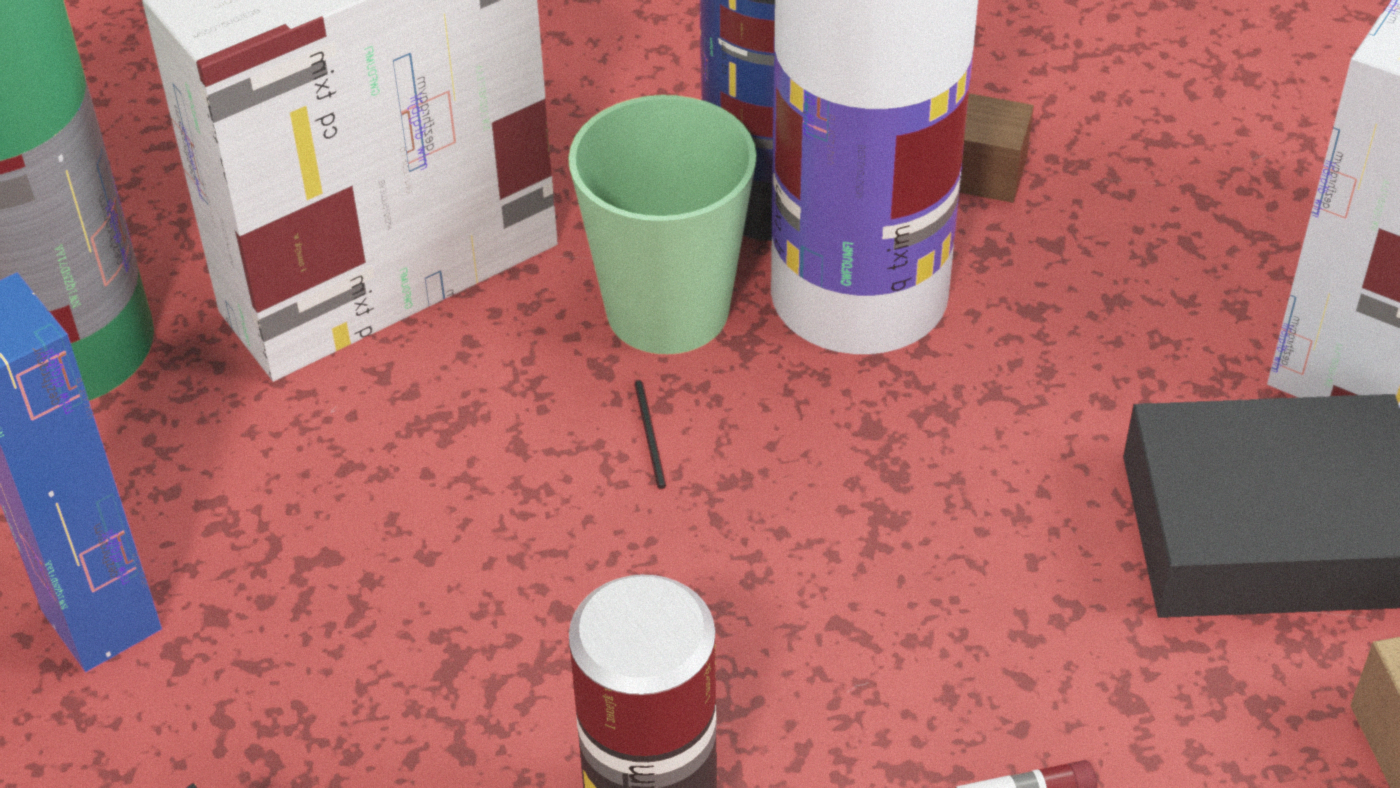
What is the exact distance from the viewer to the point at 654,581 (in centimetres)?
82.7

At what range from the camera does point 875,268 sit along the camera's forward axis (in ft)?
3.421

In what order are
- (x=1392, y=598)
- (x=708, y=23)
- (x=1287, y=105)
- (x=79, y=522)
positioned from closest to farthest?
(x=79, y=522), (x=1392, y=598), (x=708, y=23), (x=1287, y=105)

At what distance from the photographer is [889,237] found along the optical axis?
102.9 centimetres

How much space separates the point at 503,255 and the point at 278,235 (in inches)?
5.36

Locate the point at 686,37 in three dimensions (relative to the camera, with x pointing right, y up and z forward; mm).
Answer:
(-7, 198, 1249)

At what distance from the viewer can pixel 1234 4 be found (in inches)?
49.68

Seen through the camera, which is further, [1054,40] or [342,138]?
[1054,40]

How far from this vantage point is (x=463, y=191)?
3.522ft

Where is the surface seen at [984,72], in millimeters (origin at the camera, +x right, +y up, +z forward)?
(155, 175, 1225)

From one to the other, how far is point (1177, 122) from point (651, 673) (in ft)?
1.765

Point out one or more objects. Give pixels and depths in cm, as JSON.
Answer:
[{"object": "box", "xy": [64, 490], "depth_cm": 89.1}, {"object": "cup", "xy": [672, 256], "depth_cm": 102.6}]

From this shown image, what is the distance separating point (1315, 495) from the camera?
0.974 metres

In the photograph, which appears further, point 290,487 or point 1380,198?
point 290,487

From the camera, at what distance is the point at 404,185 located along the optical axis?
104.8cm

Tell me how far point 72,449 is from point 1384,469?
554 millimetres

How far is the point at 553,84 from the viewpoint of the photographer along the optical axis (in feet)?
4.013

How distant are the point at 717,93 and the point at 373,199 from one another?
17.4cm
